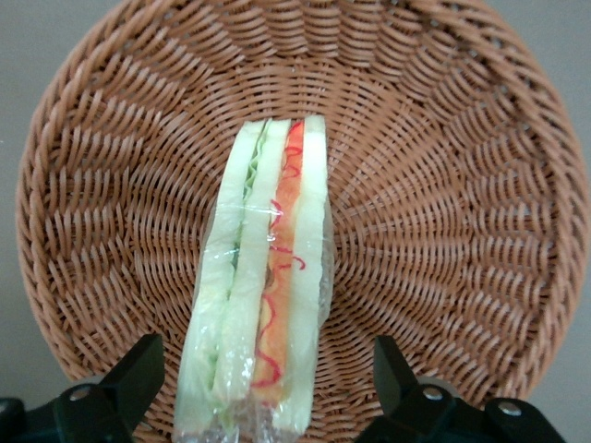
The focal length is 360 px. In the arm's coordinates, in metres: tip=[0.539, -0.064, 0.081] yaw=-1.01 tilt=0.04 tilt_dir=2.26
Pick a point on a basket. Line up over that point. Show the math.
Basket: at (458, 185)
Spot straight below the gripper: (271, 340)
Offset right in the picture ≈ 0.108 m
Offset up in the picture ≈ 0.066 m
Picture right, in the arm's axes = (cos(yaw), sin(yaw)) = (cos(-1.01), sin(-1.01)) = (0.532, -0.847)
Picture up, in the arm's axes = (-sin(yaw), cos(yaw)) = (0.847, 0.532)
Move = offset right × picture right + offset up × picture up = 0.108 × (0.532, -0.847) + 0.066 × (0.847, 0.532) = (0.113, -0.056) m
Target = tip + move = (0.539, -0.064) + (0.113, -0.056) = (0.652, -0.120) m
Distance to move = √(0.113² + (-0.056)²) = 0.126 m
Lined up already (within 0.02 m)? 0.126 ≥ 0.02, so no
